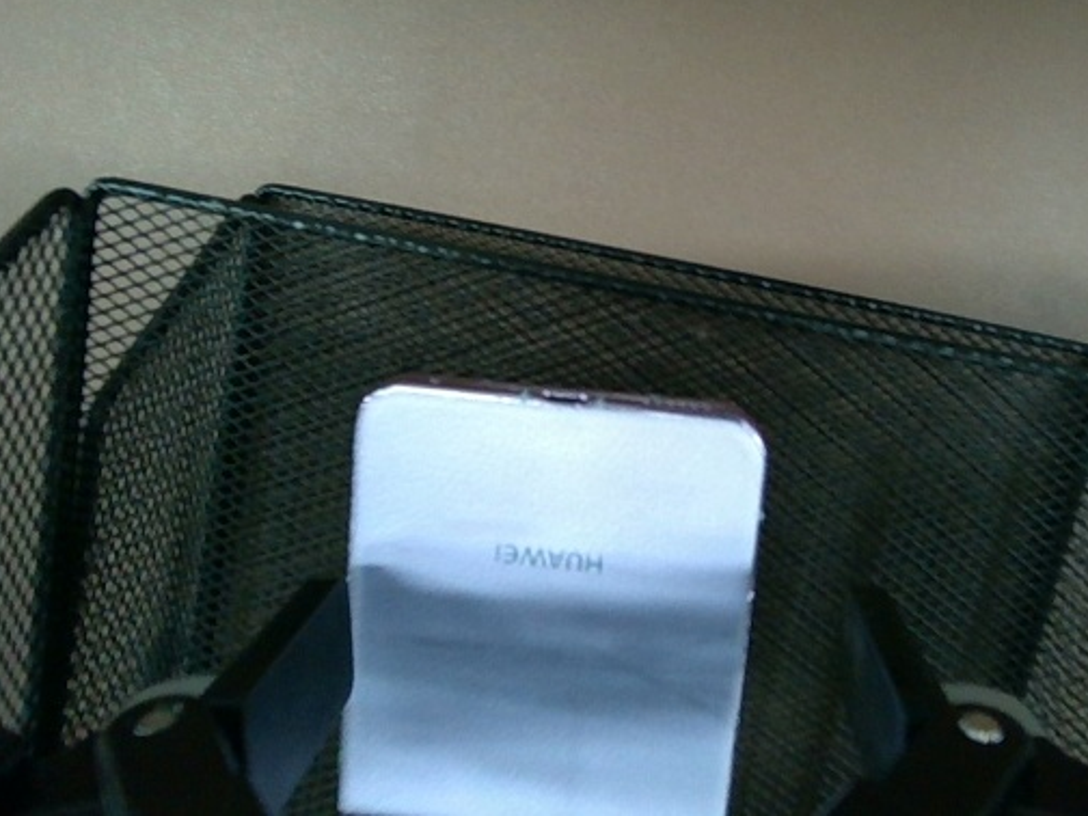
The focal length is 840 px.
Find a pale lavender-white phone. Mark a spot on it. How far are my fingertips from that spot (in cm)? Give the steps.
Where the fingertips would meet: pixel (604, 605), depth ≈ 16.4 cm
Pale lavender-white phone: pixel (549, 603), depth ≈ 15.0 cm
Ahead = object depth − fingertip depth = 15.0 − 16.4 = -1.4 cm
Right of the fingertips ≈ -0.9 cm
Down from the fingertips ≈ -0.5 cm
Distance = √(ahead² + right² + down²) = √((-1.4)² + (-0.9)² + (-0.5)²) = 1.7 cm
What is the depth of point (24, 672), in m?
0.17
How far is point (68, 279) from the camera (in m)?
0.15
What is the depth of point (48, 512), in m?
0.16
